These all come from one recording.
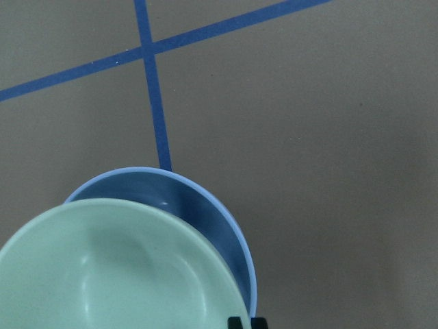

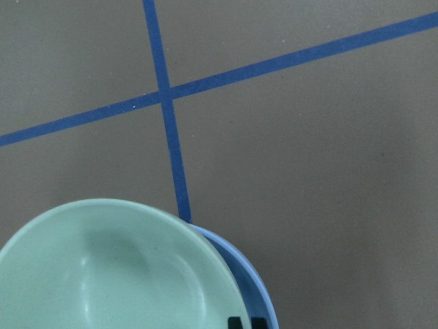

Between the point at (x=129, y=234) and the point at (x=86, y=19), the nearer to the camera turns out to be the point at (x=129, y=234).
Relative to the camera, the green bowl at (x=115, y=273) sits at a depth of 191 mm.
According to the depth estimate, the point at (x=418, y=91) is 207 mm from the camera.
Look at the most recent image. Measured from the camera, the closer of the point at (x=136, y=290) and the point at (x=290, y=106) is the point at (x=136, y=290).
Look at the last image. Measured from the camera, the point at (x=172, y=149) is 247 mm away.
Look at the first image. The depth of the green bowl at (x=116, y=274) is 189 mm.
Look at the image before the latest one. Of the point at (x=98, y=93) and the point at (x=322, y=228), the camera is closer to the point at (x=322, y=228).
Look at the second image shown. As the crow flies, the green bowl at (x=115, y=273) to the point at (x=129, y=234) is 29 mm.
